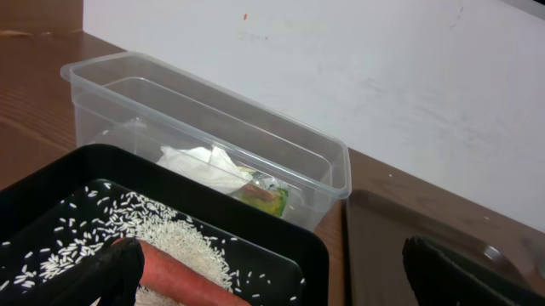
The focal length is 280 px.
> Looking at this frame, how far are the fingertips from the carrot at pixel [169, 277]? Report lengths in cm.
15.5 centimetres
